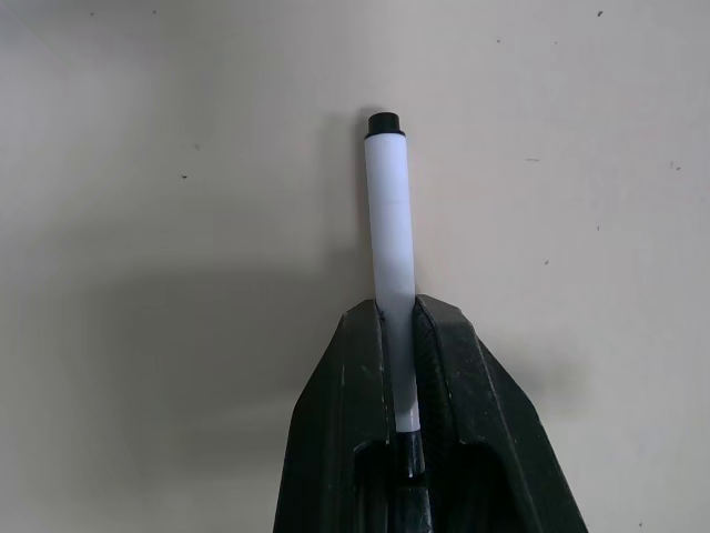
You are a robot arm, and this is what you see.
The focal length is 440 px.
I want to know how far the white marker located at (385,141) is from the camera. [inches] It's roughly 3.7in from the lens.
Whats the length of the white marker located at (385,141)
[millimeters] 69mm, roughly.
